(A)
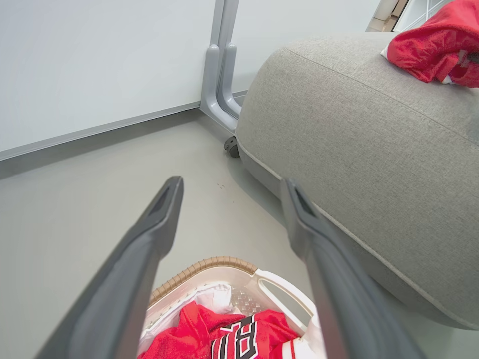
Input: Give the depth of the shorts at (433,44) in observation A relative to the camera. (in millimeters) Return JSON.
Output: {"answer_mm": 327}
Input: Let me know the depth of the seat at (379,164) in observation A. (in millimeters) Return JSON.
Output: {"answer_mm": 355}
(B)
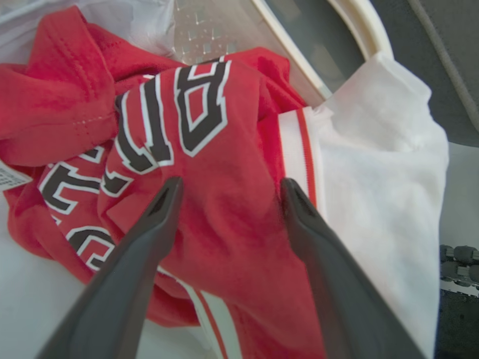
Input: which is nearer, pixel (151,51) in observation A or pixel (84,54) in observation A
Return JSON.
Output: {"answer": "pixel (84,54) in observation A"}
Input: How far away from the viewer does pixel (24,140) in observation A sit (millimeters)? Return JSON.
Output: {"answer_mm": 434}
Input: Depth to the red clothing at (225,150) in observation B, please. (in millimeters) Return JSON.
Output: {"answer_mm": 102}
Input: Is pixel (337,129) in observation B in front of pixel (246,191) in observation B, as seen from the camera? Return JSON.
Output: {"answer": false}
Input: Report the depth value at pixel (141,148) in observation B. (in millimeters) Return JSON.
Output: {"answer_mm": 108}
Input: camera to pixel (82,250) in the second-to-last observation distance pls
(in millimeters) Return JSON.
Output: {"answer_mm": 410}
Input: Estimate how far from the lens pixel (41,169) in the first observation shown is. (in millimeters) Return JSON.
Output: {"answer_mm": 501}
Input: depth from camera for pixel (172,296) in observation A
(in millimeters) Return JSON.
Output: {"answer_mm": 276}
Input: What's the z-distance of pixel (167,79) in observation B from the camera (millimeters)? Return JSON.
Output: {"answer_mm": 109}
